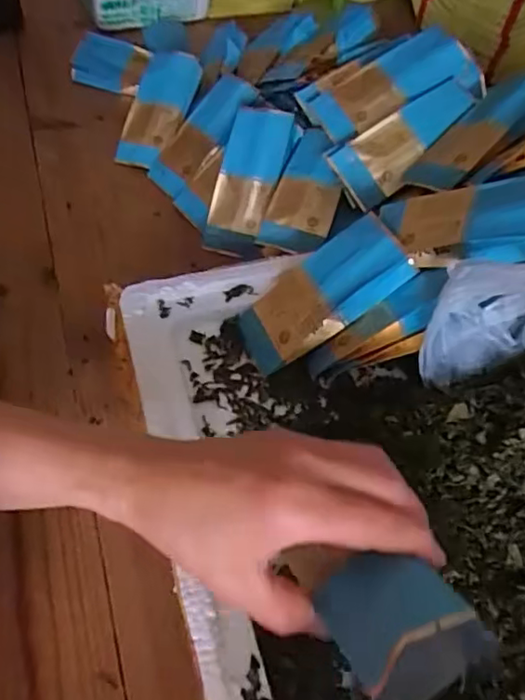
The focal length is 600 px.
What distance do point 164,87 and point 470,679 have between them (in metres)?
0.605

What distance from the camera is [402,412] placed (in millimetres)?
378

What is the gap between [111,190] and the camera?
0.587m

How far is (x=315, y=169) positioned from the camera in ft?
1.649

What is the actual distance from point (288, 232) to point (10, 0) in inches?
20.08

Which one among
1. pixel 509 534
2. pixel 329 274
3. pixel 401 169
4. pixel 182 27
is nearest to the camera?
pixel 509 534

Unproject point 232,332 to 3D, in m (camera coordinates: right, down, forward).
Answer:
(-0.022, -0.013, 0.441)

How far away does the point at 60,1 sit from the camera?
84.2cm

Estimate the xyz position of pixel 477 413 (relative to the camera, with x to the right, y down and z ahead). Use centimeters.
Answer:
(12.5, 3.7, 35.2)

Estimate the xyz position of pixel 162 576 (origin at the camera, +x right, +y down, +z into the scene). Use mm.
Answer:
(-57, 129, 344)

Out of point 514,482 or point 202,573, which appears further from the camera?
point 514,482

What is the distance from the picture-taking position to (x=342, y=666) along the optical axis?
31.1 cm

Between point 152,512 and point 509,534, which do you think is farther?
point 509,534

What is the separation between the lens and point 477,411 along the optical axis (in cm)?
35.3

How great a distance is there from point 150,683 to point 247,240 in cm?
33.6

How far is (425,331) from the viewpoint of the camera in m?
0.383

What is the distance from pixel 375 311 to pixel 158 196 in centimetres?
27.4

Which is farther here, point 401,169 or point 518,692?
point 401,169

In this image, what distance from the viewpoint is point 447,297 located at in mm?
346

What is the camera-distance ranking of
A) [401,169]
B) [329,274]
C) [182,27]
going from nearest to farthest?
[329,274], [401,169], [182,27]

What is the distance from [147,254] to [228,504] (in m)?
0.319

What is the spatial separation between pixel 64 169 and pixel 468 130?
0.388 metres

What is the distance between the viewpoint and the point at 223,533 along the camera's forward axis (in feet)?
0.865
